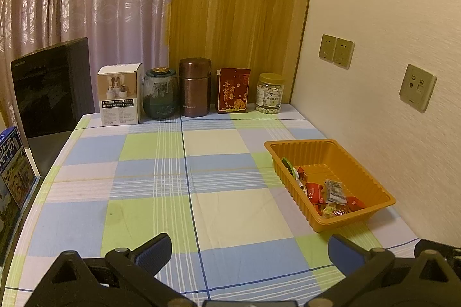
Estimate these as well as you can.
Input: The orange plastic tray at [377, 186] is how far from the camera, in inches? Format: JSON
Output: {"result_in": 19.1}
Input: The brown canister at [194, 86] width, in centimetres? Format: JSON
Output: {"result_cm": 10.6}
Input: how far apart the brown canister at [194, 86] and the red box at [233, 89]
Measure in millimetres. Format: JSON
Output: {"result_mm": 136}
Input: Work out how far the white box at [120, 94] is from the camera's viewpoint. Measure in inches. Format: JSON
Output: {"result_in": 25.2}
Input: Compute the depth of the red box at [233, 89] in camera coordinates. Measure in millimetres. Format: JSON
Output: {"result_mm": 790}
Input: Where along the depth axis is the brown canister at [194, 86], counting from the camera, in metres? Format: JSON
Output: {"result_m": 0.738}
